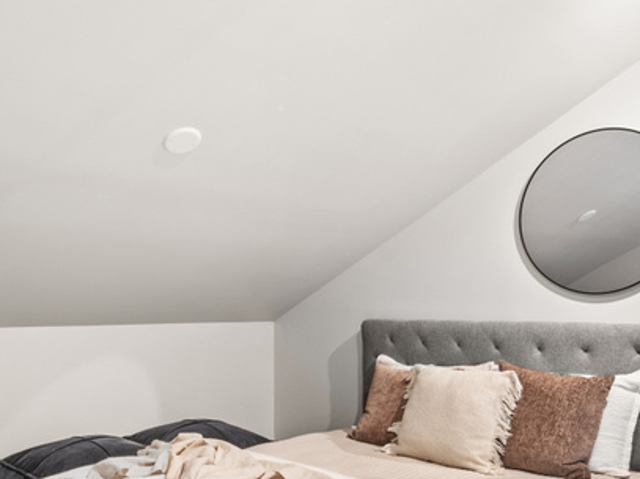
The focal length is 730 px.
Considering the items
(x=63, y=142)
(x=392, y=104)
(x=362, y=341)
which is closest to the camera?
(x=63, y=142)

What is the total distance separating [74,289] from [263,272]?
1.07 metres

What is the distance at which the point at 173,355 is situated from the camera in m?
4.34

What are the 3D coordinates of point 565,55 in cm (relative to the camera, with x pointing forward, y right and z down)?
(313, 99, -73)

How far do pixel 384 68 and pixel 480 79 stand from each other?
495 mm

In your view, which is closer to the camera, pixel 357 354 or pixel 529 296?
pixel 529 296

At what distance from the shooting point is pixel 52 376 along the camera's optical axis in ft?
12.4

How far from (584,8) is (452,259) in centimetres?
146

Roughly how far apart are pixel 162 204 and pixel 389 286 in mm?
1610

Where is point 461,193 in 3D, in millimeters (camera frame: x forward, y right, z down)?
(3912, 728, -224)

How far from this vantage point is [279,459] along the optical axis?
2.80m

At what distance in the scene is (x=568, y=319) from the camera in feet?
11.4

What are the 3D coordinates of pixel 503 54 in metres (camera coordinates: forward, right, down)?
(2.97, 0.70, -0.71)

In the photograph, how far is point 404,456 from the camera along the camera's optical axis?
3.08 meters

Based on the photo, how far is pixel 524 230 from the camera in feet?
11.9

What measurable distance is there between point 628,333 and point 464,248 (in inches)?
36.9

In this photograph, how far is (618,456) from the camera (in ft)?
9.57

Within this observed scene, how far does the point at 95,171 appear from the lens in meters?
2.67

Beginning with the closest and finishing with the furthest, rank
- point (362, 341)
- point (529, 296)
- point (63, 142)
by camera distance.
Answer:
1. point (63, 142)
2. point (529, 296)
3. point (362, 341)

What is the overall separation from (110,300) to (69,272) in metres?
0.46

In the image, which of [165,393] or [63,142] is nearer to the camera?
[63,142]

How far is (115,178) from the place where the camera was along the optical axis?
2.75 meters
